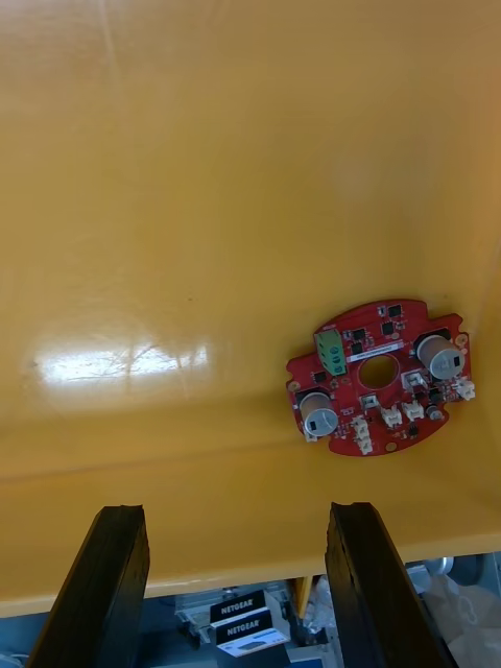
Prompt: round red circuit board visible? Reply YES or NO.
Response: YES

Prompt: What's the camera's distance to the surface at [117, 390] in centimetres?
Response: 20.4

